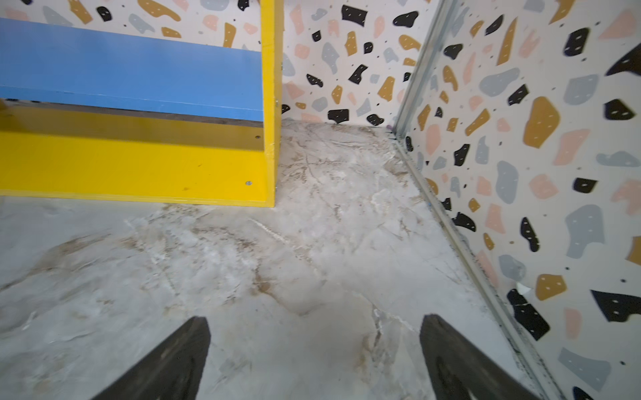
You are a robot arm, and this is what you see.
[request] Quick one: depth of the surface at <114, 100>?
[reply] It's roughly 22.5 cm from the lens.
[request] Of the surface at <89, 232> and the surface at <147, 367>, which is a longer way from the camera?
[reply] the surface at <89, 232>
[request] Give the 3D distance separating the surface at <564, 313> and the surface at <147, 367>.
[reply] It's about 40.1 cm.
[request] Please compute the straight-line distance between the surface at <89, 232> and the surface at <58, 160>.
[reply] My estimate is 15.3 cm.
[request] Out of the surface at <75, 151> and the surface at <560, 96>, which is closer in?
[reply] The surface at <560, 96> sits closer.
